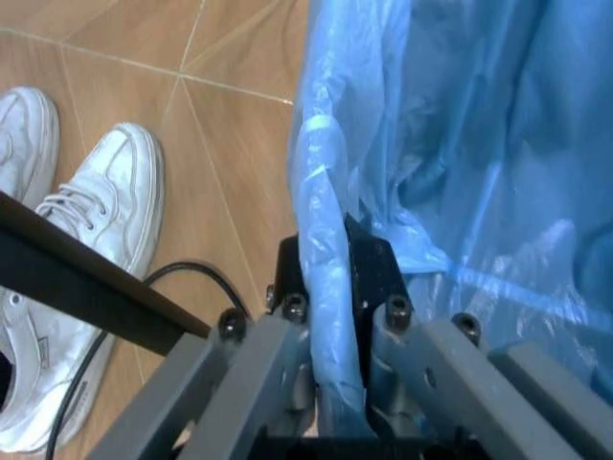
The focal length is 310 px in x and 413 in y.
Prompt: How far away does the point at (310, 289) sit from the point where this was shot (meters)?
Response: 0.101 meters.

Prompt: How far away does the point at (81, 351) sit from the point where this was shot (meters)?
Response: 0.321 meters.

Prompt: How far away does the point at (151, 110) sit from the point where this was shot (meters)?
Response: 0.389 meters.

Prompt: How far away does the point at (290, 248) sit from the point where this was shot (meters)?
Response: 0.121 meters.

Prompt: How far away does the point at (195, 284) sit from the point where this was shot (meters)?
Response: 0.339 meters.

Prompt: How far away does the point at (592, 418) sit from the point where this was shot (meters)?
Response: 0.064 meters.

